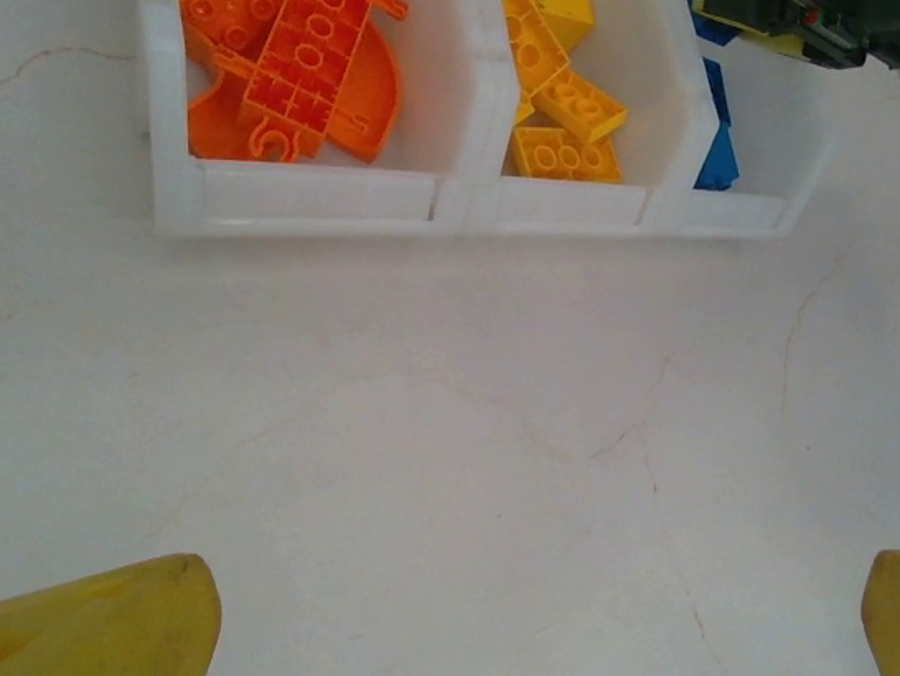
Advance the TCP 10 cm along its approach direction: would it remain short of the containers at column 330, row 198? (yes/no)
yes
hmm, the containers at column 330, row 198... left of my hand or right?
left
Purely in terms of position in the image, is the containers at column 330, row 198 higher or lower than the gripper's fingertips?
higher
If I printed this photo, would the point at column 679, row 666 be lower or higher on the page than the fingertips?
lower
